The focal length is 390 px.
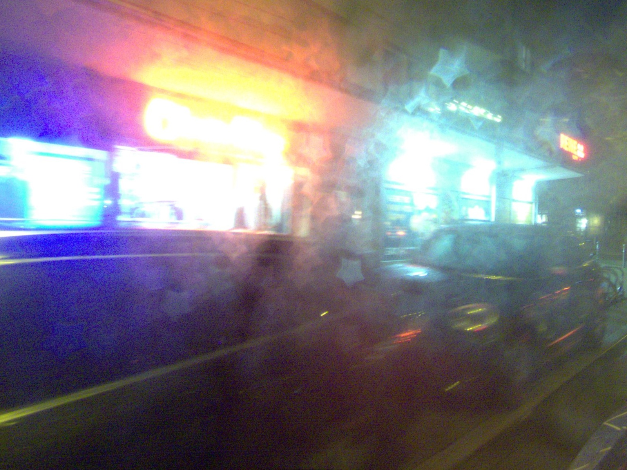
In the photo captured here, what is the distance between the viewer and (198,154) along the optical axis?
24.4 ft

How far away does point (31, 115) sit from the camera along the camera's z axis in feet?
17.4

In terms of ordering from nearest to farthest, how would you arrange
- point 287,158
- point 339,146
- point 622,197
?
point 287,158
point 339,146
point 622,197

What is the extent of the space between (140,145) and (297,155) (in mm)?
3360

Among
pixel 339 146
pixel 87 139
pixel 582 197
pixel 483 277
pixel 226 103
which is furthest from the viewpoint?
pixel 582 197

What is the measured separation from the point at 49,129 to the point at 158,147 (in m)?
1.78

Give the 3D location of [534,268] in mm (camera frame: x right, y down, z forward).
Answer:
(2209, 321, 3960)

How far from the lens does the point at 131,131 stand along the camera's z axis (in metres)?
6.19

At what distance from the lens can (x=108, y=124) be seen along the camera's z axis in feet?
19.7

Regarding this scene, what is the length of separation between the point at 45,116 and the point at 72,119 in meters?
0.33

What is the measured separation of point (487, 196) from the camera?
14.2m

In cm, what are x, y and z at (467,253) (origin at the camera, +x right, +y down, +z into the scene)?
(215, 25, 548)

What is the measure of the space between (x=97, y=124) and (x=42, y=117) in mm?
698

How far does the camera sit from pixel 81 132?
574cm

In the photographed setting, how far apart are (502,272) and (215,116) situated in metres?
3.30

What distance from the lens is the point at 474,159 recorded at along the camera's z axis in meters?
12.9

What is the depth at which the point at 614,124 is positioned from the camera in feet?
129

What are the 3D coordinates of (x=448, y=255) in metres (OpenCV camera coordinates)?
(1.91, 0.28, 5.58)

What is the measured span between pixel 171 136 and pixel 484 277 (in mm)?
5278

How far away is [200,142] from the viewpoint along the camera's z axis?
689 centimetres

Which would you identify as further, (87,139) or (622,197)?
(622,197)

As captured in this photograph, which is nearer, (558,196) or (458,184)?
(458,184)

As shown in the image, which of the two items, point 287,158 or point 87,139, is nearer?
point 87,139
